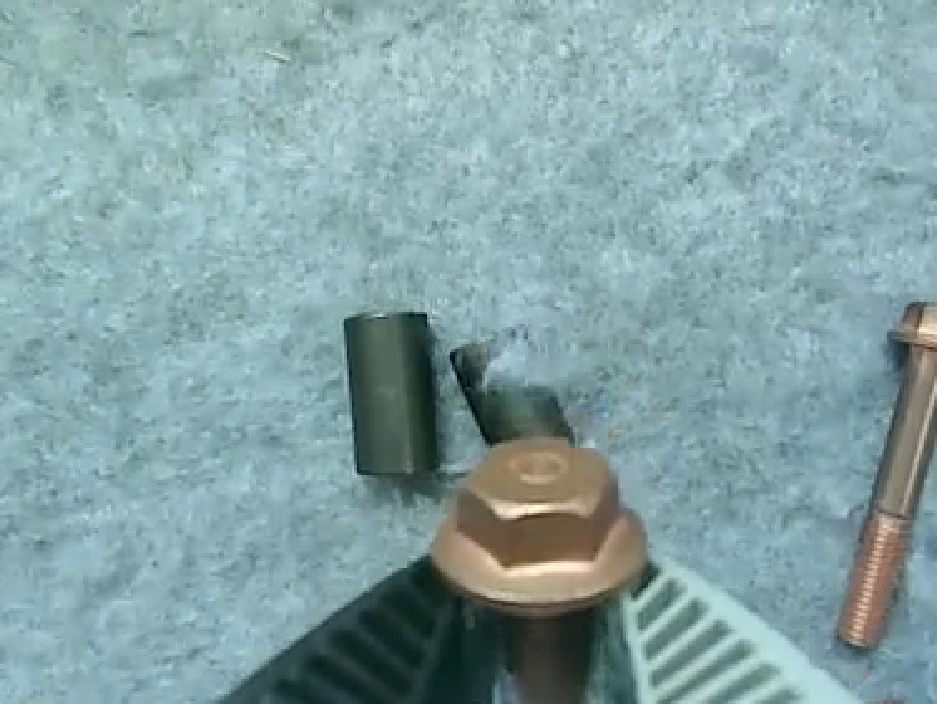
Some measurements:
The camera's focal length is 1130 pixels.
I need the length of the short dark cylindrical metal sleeve at (385,343).
A. 11 cm B. 18 cm C. 6 cm D. 3 cm
=> D.
the short dark cylindrical metal sleeve at (385,343) broader than 4 cm
A. No B. Yes
=> A.
Depth to the short dark cylindrical metal sleeve at (385,343), please.
A. 14 cm B. 41 cm C. 24 cm
=> C.
